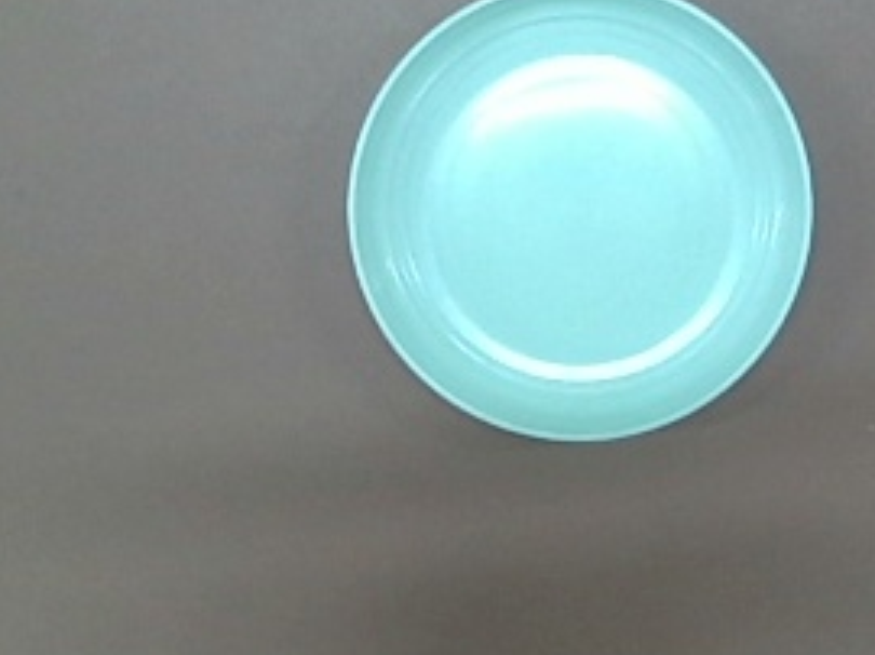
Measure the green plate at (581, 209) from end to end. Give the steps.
Real size ≈ 19.6 cm
Endpoints: (417, 372), (742, 46)
Size in pixels = √((742 - 417)² + (372 - 46)²) = 460 px
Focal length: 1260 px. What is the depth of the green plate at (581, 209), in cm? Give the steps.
Depth = focal length × real size / size in pixels = 1260 × 19.6 / 460 = 53.7 cm
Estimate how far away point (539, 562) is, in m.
0.58
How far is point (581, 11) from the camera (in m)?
0.54
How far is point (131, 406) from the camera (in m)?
0.57
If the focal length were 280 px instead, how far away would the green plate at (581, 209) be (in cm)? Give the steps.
Depth = focal length × real size / size in pixels = 280 × 19.6 / 460 = 11.9 cm
